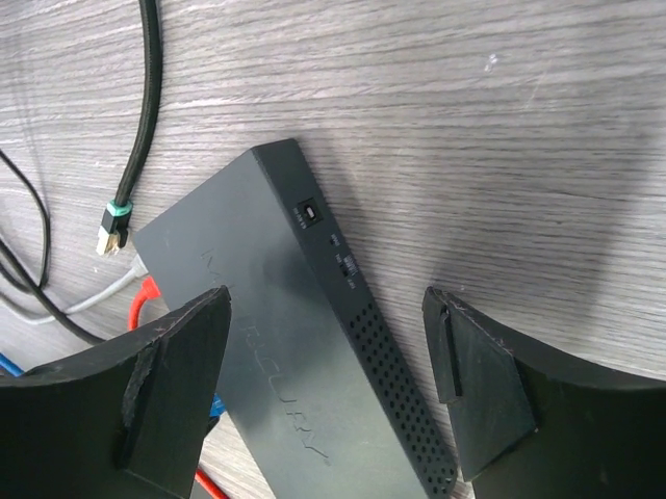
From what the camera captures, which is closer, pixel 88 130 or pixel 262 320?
pixel 262 320

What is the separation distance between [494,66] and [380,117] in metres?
0.039

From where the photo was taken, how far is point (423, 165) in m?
0.136

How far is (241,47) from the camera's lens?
0.157 meters

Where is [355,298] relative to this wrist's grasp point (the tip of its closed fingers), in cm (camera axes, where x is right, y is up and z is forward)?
(1.1, -0.1, 0.9)

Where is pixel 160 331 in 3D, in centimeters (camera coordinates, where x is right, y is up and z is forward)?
(-4.2, -2.0, 9.9)

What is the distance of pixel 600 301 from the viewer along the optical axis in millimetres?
122

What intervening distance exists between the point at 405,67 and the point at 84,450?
12.7 cm

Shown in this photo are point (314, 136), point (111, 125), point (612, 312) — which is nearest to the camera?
point (612, 312)

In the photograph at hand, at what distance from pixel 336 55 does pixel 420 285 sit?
87 mm

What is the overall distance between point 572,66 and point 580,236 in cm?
4.7

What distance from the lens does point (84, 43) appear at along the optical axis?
0.669 feet

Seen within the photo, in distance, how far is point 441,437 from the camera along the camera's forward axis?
172mm

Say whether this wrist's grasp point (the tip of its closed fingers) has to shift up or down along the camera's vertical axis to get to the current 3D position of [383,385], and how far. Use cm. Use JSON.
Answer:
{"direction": "down", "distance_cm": 3.4}

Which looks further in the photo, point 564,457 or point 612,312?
point 612,312

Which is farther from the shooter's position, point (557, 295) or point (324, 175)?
point (324, 175)

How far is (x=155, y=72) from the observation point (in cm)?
18.1

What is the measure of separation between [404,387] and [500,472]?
77mm

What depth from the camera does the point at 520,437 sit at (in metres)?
0.078

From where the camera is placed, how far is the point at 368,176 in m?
0.148

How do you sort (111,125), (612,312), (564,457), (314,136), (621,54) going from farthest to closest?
(111,125) > (314,136) > (612,312) > (621,54) > (564,457)

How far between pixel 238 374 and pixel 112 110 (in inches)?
5.94

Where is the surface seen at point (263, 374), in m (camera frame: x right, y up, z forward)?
(-0.032, -0.056, 0.182)

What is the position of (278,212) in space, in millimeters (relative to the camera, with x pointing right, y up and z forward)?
(-20, 13, 144)

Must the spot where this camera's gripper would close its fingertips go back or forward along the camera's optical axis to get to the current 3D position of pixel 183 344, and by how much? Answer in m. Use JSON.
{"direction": "back", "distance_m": 0.045}

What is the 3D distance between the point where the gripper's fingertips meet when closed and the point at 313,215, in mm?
31

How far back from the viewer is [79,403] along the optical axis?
63mm
